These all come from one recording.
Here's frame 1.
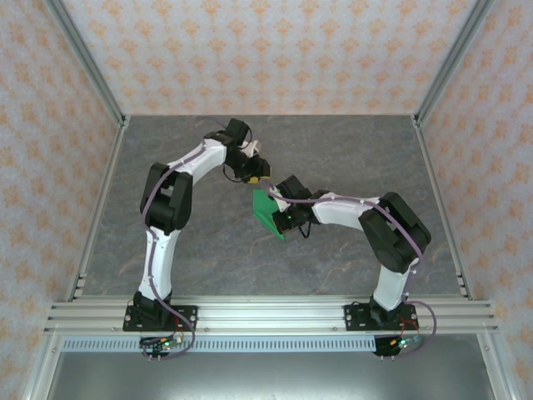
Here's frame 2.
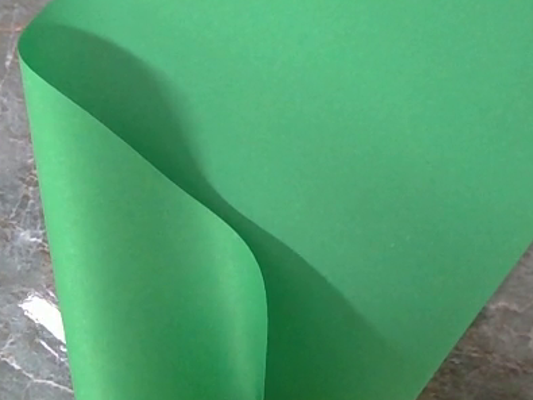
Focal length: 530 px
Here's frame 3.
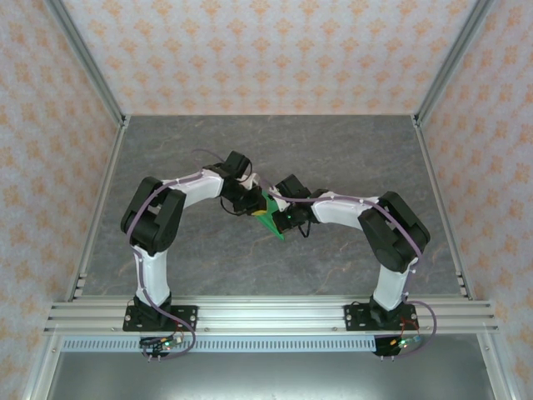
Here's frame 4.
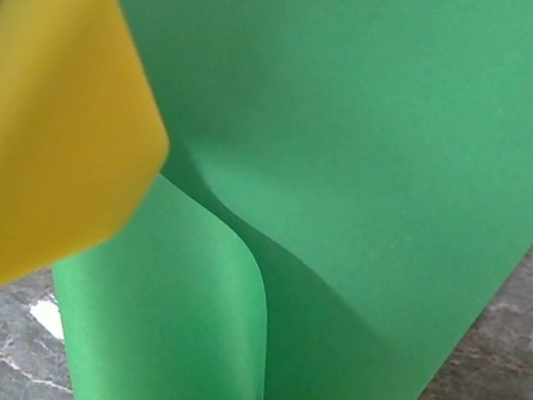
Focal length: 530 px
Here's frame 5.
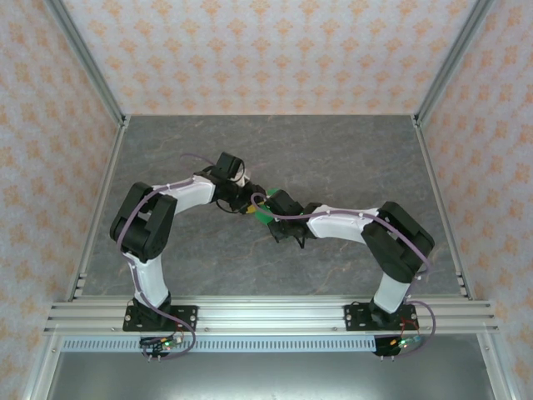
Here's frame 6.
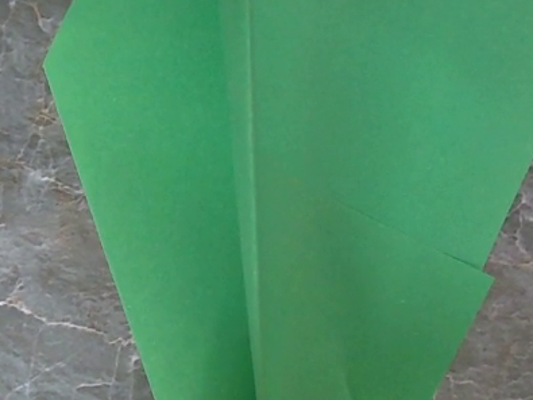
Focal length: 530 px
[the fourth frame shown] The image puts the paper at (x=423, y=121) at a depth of 3.4 inches.
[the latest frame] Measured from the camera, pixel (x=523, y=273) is 4.0 inches away.
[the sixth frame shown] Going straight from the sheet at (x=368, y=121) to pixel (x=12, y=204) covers 2.8 inches.
